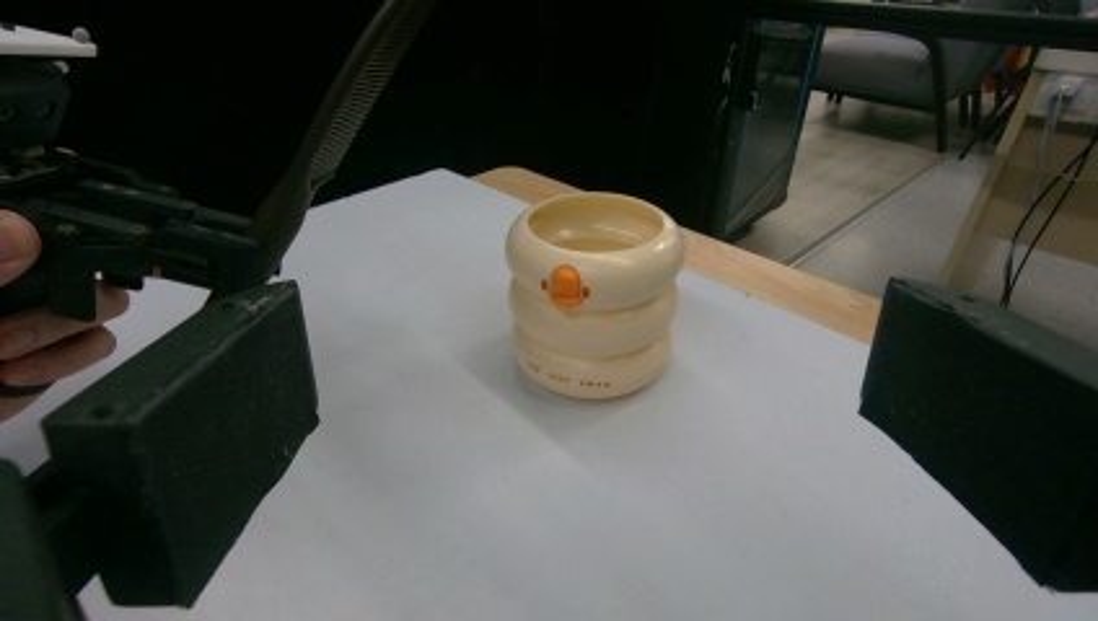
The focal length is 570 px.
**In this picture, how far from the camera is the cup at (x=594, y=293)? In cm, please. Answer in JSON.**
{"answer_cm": 29.0}

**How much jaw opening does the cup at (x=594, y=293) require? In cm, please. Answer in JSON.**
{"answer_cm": 9.6}

